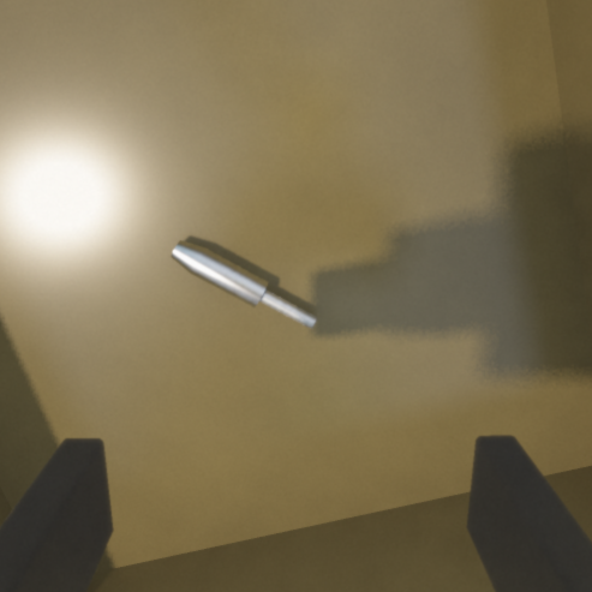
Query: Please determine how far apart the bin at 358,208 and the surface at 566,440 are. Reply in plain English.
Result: Taking depth into account, the bin at 358,208 and the surface at 566,440 are 10.1 cm apart.
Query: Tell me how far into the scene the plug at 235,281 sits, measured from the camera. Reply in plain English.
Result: From the look of it, the plug at 235,281 is 15.6 cm from the camera.
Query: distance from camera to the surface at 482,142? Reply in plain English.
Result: Seen from the camera, the surface at 482,142 lies at a depth of 15.2 cm.
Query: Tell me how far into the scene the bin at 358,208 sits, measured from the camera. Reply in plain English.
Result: The bin at 358,208 is at a depth of 15.8 cm.
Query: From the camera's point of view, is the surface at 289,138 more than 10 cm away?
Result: Yes
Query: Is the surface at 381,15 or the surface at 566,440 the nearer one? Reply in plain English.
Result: Of the two, the surface at 381,15 and the surface at 566,440, the one nearest the camera is the surface at 381,15.
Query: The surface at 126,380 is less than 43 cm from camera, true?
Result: Yes
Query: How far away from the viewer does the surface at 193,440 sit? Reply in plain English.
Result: From where the picture was taken, the surface at 193,440 is about 18.1 cm away.
